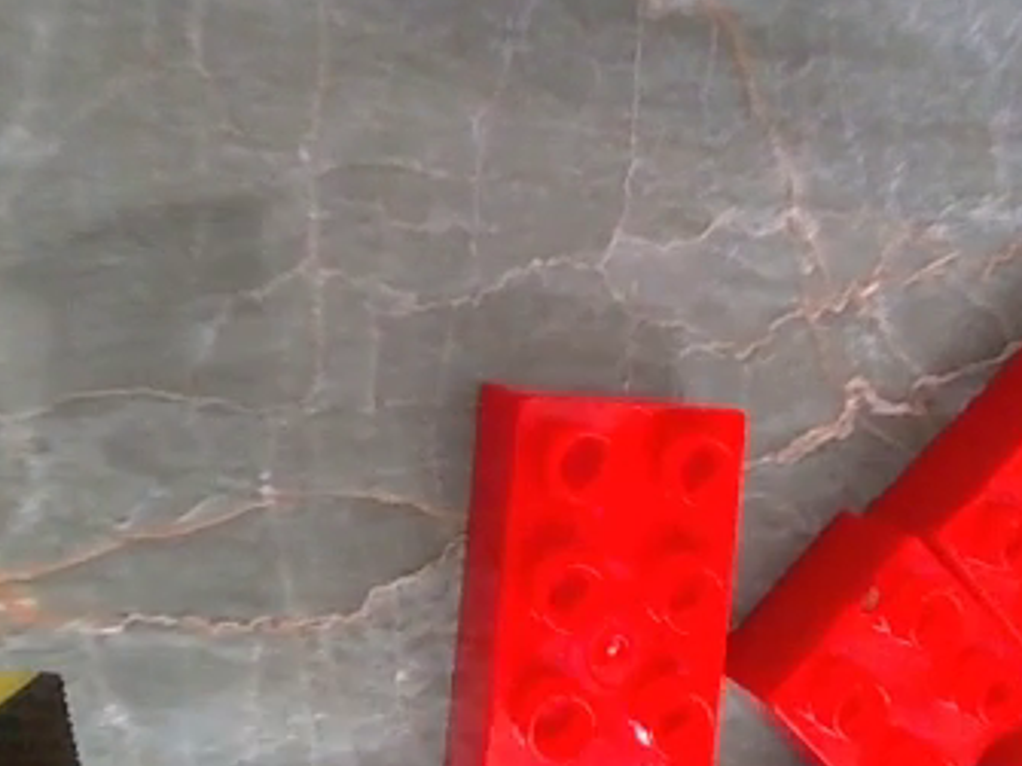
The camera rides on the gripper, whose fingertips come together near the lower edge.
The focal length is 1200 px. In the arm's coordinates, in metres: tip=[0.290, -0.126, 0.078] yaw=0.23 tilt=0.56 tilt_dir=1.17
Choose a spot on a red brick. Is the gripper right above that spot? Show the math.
Red brick: at (596, 639)
Spot straight below the gripper: (375, 545)
Error right in the image ~ 0.024 m
Error up in the image ~ -0.010 m
Image right, in the arm's axes = (cos(yaw), sin(yaw)) = (cos(0.23), sin(0.23)) = (0.974, 0.228)
Image up, in the arm's axes = (-sin(yaw), cos(yaw)) = (-0.228, 0.974)
Move = error right * image right + error up * image up = 0.024 * (0.974, 0.228) + (-0.010) * (-0.228, 0.974) = (0.026, -0.004) m
Goal = tip + move = (0.290, -0.126) + (0.026, -0.004) = (0.316, -0.130) m
Length of the move = sqrt(0.026**2 + (-0.004)**2) = 0.026 m
Lined up (within 0.02 m)? 0.026 >= 0.02, so no
